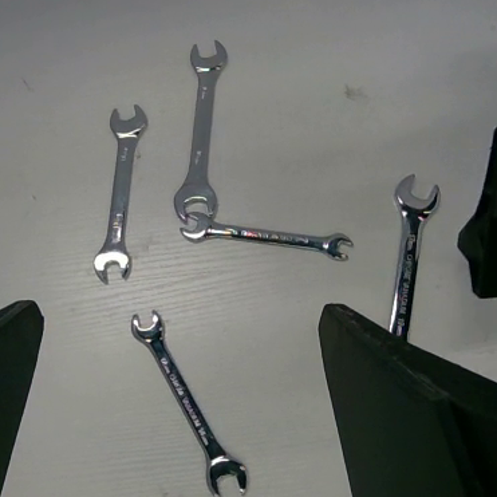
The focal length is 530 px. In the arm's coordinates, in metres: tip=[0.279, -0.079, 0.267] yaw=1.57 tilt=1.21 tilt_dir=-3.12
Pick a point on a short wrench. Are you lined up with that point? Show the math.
Short wrench: pixel (223, 465)
Spot straight below the gripper: (213, 387)
Gap right in the image ≈ 0.007 m
Gap up in the image ≈ -0.054 m
Image right, in the arm's axes = (cos(yaw), sin(yaw)) = (cos(1.57), sin(1.57)) = (0.001, 1.000)
Image up, in the arm's axes = (-sin(yaw), cos(yaw)) = (-1.000, 0.001)
Move = gap right × image right + gap up × image up = 0.007 × (0.001, 1.000) + (-0.054) × (-1.000, 0.001) = (0.054, 0.007) m
Goal = tip + move = (0.279, -0.079) + (0.054, 0.007) = (0.333, -0.072) m
Distance to move = √(0.054² + 0.007²) = 0.054 m
Lined up (within 0.02 m)? 0.054 ≥ 0.02, so no
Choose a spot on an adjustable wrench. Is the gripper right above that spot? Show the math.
Adjustable wrench: pixel (205, 231)
Spot straight below the gripper: (213, 387)
Gap right in the image ≈ -0.005 m
Gap up in the image ≈ 0.123 m
Image right, in the arm's axes = (cos(yaw), sin(yaw)) = (cos(1.57), sin(1.57)) = (0.001, 1.000)
Image up, in the arm's axes = (-sin(yaw), cos(yaw)) = (-1.000, 0.001)
Move = gap right × image right + gap up × image up = -0.005 × (0.001, 1.000) + 0.123 × (-1.000, 0.001) = (-0.123, -0.005) m
Goal = tip + move = (0.279, -0.079) + (-0.123, -0.005) = (0.156, -0.084) m
Distance to move = √((-0.123)² + (-0.005)²) = 0.123 m
Lined up (within 0.02 m)? 0.123 ≥ 0.02, so no
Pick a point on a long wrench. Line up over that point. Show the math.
Long wrench: pixel (196, 190)
Spot straight below the gripper: (213, 387)
Gap right in the image ≈ -0.013 m
Gap up in the image ≈ 0.158 m
Image right, in the arm's axes = (cos(yaw), sin(yaw)) = (cos(1.57), sin(1.57)) = (0.001, 1.000)
Image up, in the arm's axes = (-sin(yaw), cos(yaw)) = (-1.000, 0.001)
Move = gap right × image right + gap up × image up = -0.013 × (0.001, 1.000) + 0.158 × (-1.000, 0.001) = (-0.158, -0.013) m
Goal = tip + move = (0.279, -0.079) + (-0.158, -0.013) = (0.121, -0.092) m
Distance to move = √((-0.158)² + (-0.013)²) = 0.159 m
Lined up before the move (within 0.02 m)? 0.159 ≥ 0.02, so no
